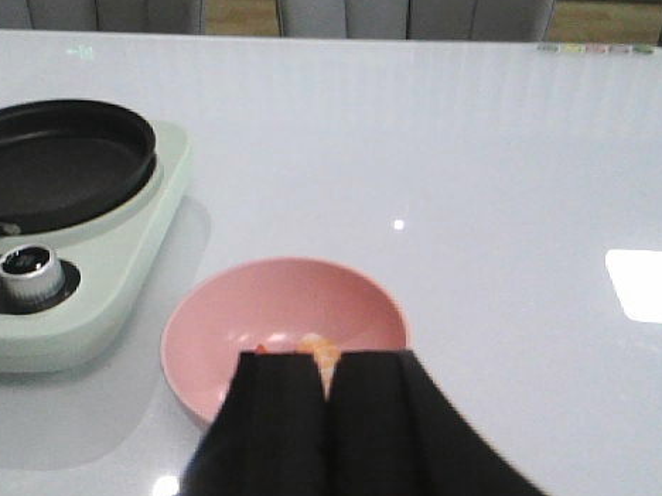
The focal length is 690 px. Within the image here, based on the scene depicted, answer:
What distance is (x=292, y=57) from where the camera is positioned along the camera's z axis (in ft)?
2.664

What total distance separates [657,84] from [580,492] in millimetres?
531

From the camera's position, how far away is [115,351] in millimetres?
437

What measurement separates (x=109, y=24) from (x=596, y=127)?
96.5 centimetres

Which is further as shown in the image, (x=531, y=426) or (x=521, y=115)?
(x=521, y=115)

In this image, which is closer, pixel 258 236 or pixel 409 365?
pixel 409 365

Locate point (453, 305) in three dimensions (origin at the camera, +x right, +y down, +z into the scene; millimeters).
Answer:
(82, 39, 473)

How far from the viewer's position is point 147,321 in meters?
0.457

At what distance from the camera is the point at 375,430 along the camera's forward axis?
0.093 metres

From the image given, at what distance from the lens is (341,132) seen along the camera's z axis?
2.183 feet

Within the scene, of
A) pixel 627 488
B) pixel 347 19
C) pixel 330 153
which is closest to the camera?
pixel 627 488

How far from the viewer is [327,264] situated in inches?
16.24

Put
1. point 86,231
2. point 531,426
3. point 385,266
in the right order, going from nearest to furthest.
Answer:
point 531,426
point 86,231
point 385,266

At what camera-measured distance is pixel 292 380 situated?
0.338 ft

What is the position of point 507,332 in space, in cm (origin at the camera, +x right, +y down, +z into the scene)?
(11.3, 5.4, 45.3)

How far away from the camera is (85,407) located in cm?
40.3

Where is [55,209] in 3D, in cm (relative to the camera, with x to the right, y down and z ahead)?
(-17.0, -2.4, 42.8)

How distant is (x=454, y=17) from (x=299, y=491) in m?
1.230

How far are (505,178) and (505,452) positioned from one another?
0.281m

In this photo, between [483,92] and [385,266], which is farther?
[483,92]

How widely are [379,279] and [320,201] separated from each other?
107 millimetres

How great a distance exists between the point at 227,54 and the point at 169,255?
38.3 cm

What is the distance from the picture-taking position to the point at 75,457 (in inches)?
14.88
